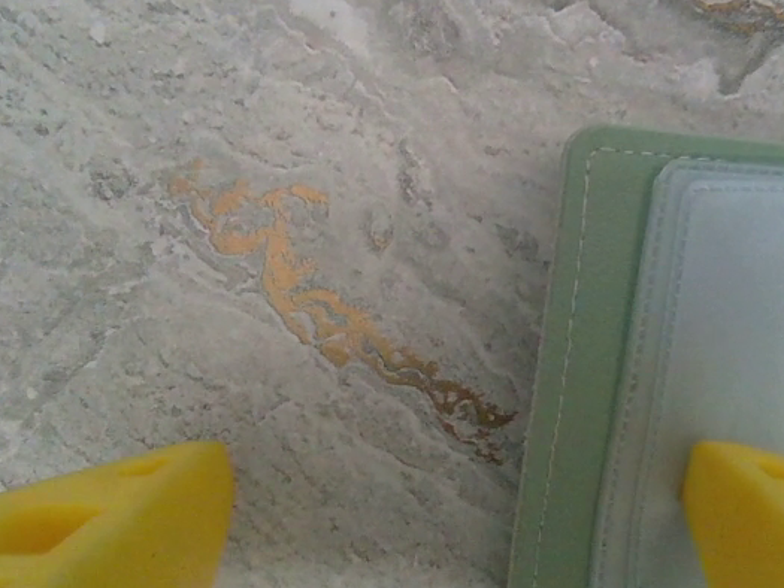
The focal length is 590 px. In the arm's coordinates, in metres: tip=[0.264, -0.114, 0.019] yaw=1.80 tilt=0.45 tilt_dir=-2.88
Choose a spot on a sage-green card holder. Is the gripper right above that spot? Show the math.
Sage-green card holder: at (580, 345)
Spot straight below the gripper: (458, 458)
Gap right in the image ≈ 0.019 m
Gap up in the image ≈ 0.021 m
Image right, in the arm's axes = (cos(yaw), sin(yaw)) = (cos(1.80), sin(1.80)) = (-0.227, 0.974)
Image up, in the arm's axes = (-sin(yaw), cos(yaw)) = (-0.974, -0.227)
Move = gap right × image right + gap up × image up = 0.019 × (-0.227, 0.974) + 0.021 × (-0.974, -0.227) = (-0.025, 0.014) m
New position = tip + move = (0.264, -0.114) + (-0.025, 0.014) = (0.239, -0.100) m
Length of the move = √((-0.025)² + 0.014²) = 0.029 m
Lined up (within 0.02 m)? 0.029 ≥ 0.02, so no
